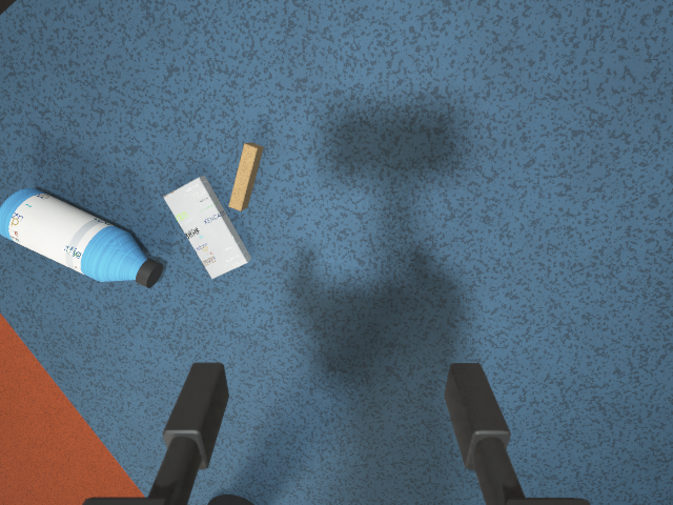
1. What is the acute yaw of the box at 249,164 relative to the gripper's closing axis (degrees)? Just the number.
71
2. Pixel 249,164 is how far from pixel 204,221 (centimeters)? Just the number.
8.4
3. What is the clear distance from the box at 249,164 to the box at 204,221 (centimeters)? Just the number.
1.6
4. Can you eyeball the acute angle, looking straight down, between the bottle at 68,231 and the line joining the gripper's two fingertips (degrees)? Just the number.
24
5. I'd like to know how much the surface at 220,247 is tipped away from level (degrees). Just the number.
0
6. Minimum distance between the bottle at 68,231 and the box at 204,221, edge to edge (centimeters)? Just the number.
4.0
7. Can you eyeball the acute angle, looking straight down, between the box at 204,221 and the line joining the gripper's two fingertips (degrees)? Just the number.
63
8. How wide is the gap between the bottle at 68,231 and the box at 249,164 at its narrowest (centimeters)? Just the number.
10.5
